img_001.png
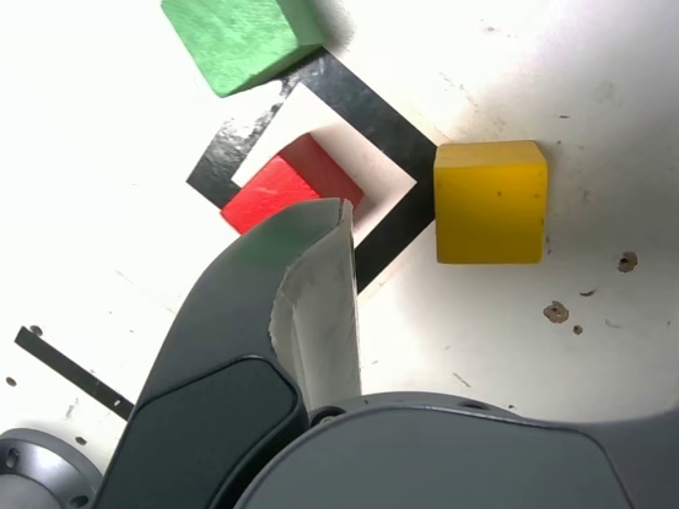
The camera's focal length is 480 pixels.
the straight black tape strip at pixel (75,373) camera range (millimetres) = 333
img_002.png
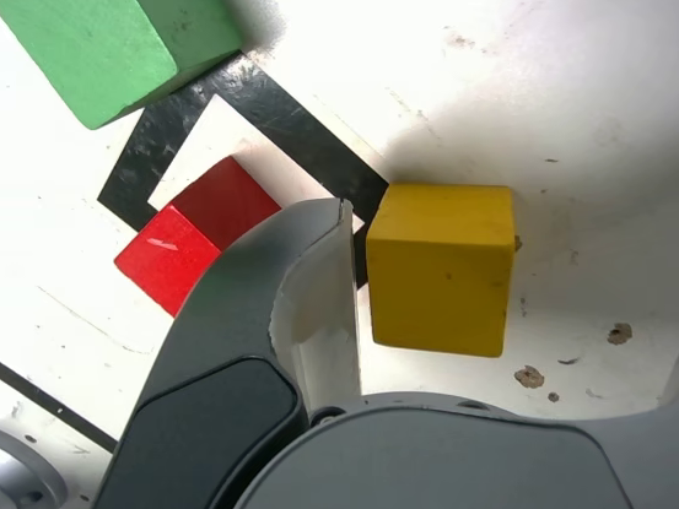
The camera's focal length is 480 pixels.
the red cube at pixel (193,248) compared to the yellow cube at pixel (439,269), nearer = yellow cube
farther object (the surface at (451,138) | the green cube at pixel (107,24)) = surface at (451,138)
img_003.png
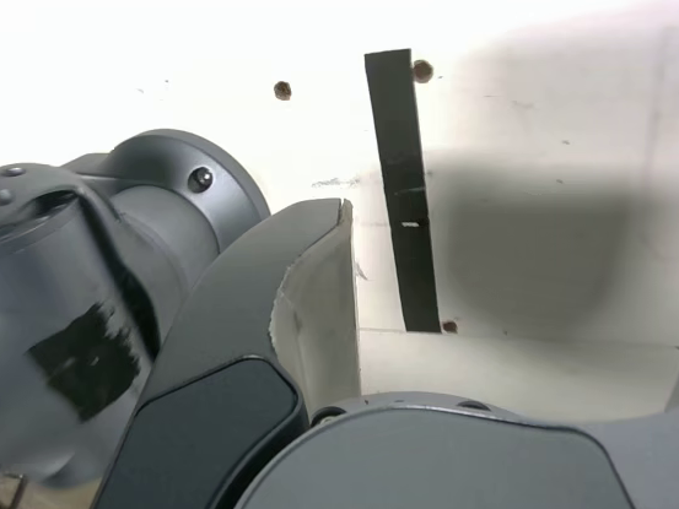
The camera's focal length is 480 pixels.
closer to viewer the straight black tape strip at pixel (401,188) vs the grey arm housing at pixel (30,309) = grey arm housing
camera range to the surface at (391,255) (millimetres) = 249
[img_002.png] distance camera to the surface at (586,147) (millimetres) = 143
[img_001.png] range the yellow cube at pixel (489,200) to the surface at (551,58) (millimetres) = 66
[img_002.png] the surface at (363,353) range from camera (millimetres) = 215
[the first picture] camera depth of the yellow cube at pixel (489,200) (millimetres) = 176
